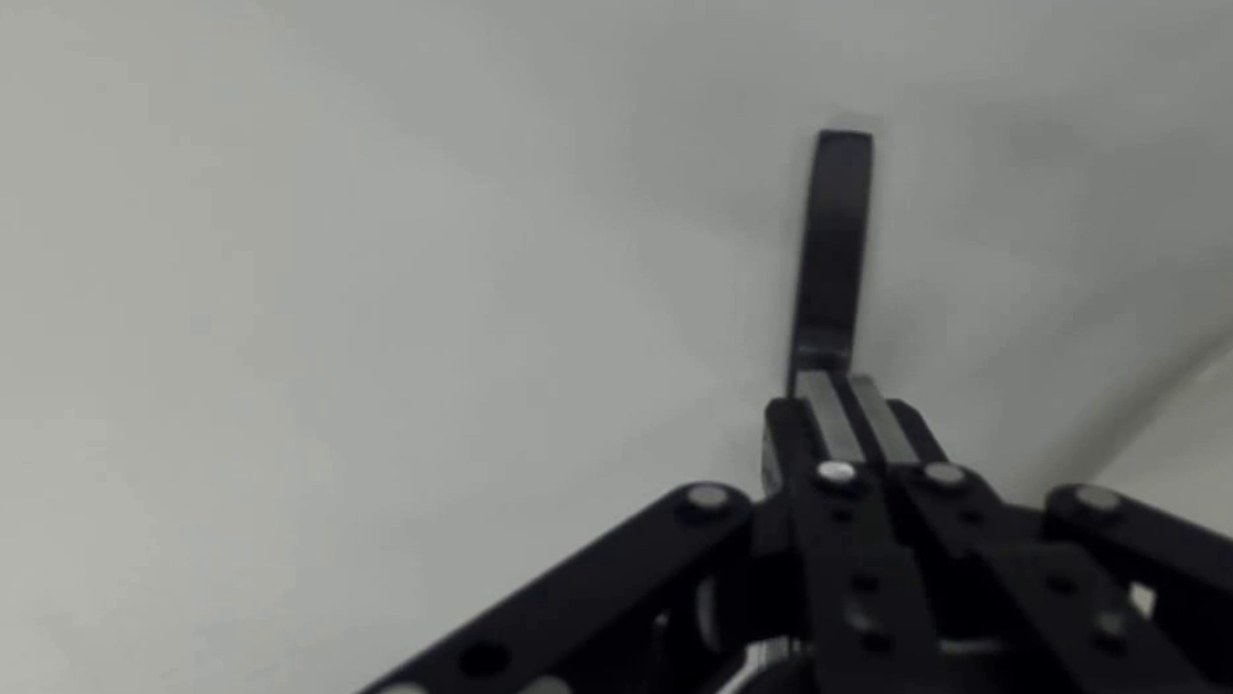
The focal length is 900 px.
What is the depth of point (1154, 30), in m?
0.156
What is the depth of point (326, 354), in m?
0.181
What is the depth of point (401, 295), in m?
0.177
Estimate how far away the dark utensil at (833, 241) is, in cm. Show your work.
Physical span ≈ 4.4 cm
Edges: (820, 368), (846, 130)
Span in pixels = √((846 − 820)² + (368 − 130)²) = 239 px
Depth = focal length × physical span ÷ span in pixels = 900 × 4.4 ÷ 239 = 16.6 cm
